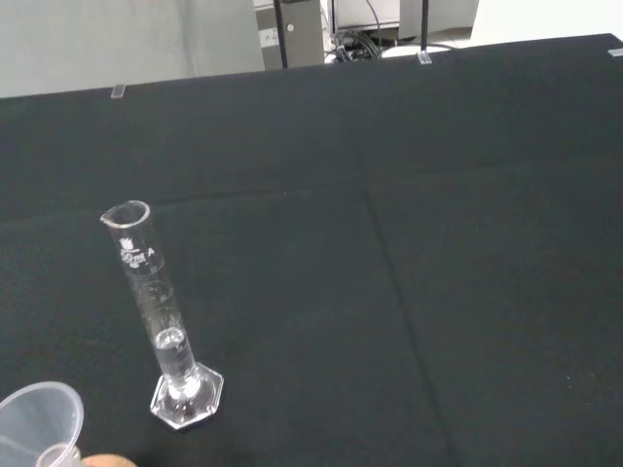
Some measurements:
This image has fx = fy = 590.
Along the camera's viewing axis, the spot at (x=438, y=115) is 84 centimeters out.
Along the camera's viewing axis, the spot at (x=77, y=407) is 35 centimeters out.
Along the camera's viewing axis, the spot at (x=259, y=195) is 72 centimeters out.
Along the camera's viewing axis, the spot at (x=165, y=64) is 175 centimeters out.
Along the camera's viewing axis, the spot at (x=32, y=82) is 155 centimeters out.
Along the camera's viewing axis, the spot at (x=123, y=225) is 37 centimeters out.
